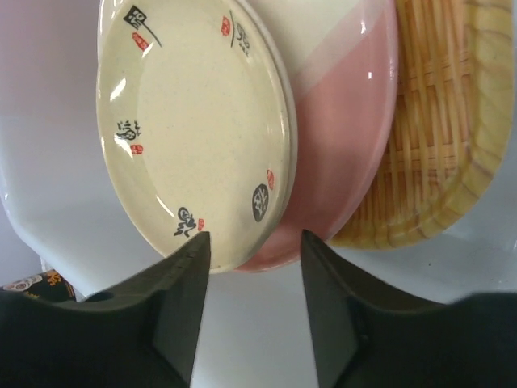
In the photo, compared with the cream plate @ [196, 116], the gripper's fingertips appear lower.
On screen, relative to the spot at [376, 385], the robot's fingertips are higher.
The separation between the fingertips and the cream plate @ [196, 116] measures 7.4 centimetres.
